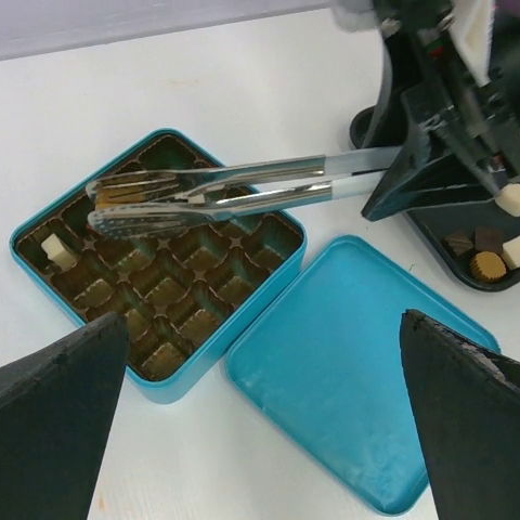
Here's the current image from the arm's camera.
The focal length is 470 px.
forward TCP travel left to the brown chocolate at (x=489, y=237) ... 0.225 metres
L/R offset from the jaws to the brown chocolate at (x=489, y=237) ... right: 0.218 metres
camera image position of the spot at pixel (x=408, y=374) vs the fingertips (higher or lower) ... lower
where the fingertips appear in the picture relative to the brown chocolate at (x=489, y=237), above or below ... below
